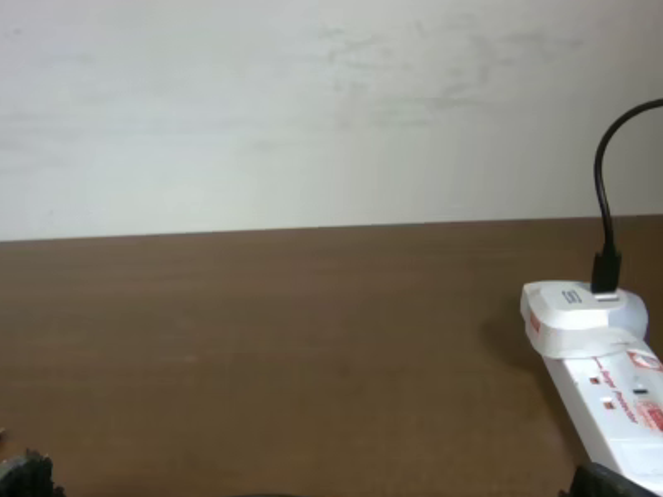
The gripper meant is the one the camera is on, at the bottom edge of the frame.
How big is the sideways gap from the hand to the white adapter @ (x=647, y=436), and which way?
[A] right 7.1 inches [B] left 7.1 inches
=> A
what's the forward distance to the white adapter from the fingertips along the tool axis
[A] 6.3 inches [B] 3.2 inches
=> A
